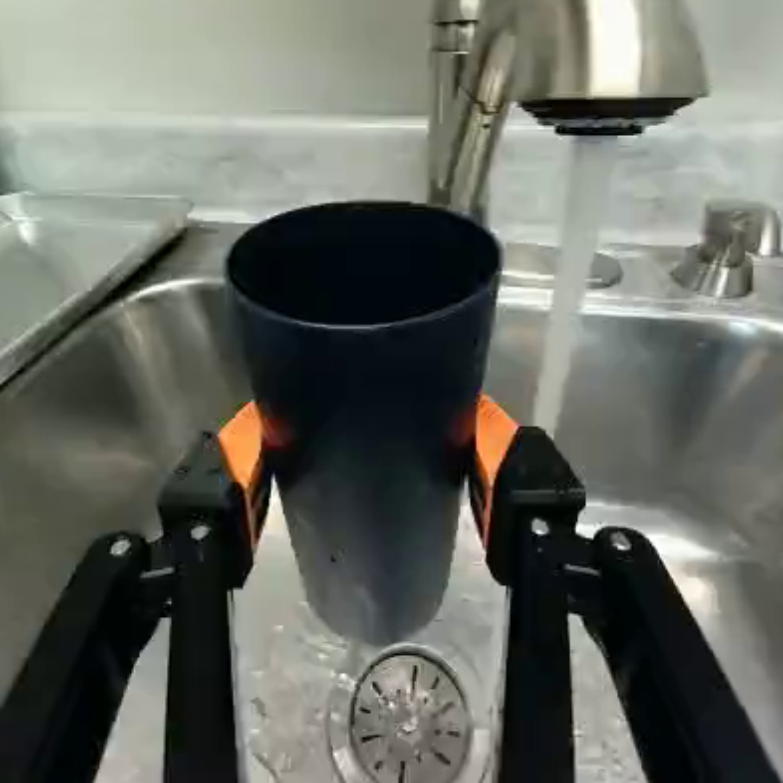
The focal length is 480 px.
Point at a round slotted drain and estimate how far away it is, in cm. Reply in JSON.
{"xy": [411, 716], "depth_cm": 34.7}
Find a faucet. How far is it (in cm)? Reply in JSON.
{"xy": [578, 32], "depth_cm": 13.1}
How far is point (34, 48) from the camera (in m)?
0.473
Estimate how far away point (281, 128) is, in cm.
45.3
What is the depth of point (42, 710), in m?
0.086
